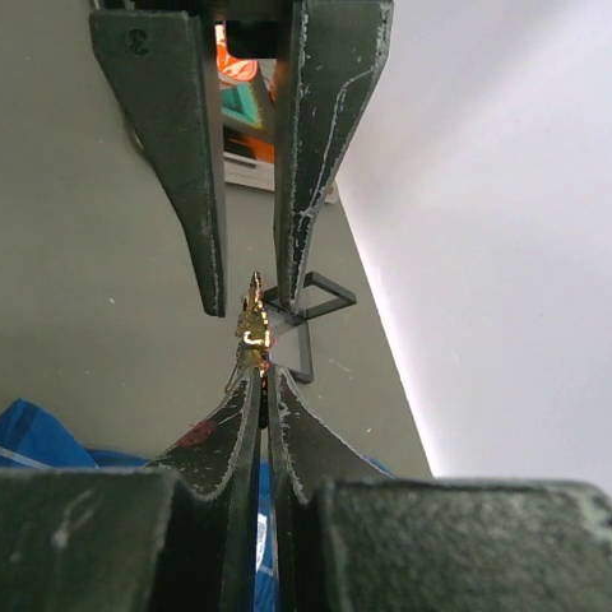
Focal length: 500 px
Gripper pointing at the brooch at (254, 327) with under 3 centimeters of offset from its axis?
yes
